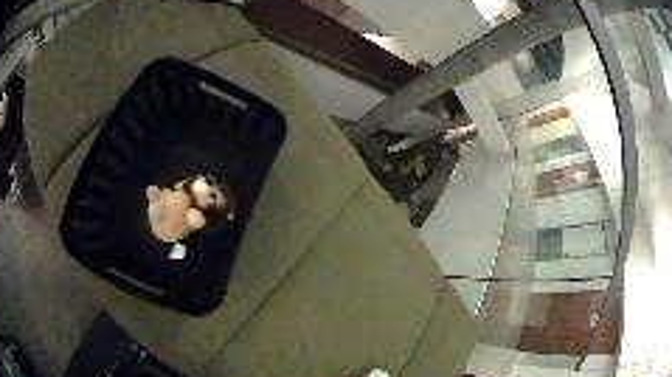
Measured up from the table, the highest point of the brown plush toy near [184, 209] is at 14.8 cm.
